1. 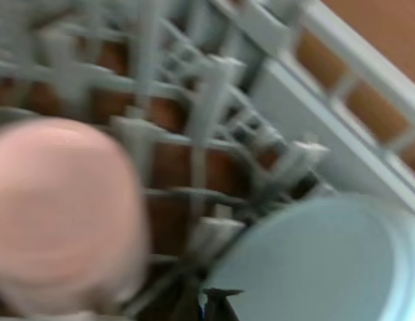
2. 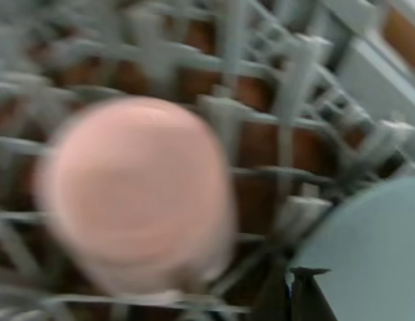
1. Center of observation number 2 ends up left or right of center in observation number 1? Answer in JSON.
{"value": "left"}
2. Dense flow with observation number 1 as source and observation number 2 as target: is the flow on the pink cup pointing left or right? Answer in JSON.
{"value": "right"}
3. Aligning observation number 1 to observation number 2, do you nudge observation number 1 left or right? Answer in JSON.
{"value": "right"}
